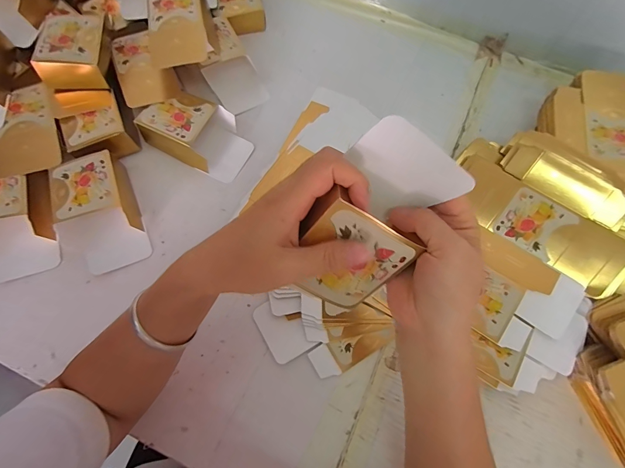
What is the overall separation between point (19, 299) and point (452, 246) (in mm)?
467

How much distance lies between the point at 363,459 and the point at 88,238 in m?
0.384

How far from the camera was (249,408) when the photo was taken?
353mm

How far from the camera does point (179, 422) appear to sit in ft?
1.124

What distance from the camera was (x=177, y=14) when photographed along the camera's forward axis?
1.428ft

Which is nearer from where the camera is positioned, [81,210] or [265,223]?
[265,223]

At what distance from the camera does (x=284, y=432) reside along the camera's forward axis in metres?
0.344

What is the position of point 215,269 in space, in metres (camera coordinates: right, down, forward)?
(-0.061, 0.023, 0.211)

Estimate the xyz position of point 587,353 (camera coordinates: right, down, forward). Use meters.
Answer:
(0.296, 0.129, 0.360)

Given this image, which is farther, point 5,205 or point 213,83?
point 213,83

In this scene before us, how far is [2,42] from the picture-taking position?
440 mm

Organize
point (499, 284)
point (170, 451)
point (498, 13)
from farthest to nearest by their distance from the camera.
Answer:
point (498, 13) > point (499, 284) > point (170, 451)

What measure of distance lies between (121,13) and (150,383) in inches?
19.84

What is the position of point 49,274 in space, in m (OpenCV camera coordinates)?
(-0.313, 0.048, 0.398)

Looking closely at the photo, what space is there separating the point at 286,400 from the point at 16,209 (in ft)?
1.224

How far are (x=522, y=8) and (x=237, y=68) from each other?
425 millimetres

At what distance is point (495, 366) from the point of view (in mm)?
349

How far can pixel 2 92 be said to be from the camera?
434mm

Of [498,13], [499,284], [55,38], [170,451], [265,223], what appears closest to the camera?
[265,223]

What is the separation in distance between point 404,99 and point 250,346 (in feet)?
1.355

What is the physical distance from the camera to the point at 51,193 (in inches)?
15.21

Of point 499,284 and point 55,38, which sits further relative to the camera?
point 55,38

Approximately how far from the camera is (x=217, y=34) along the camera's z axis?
477 millimetres
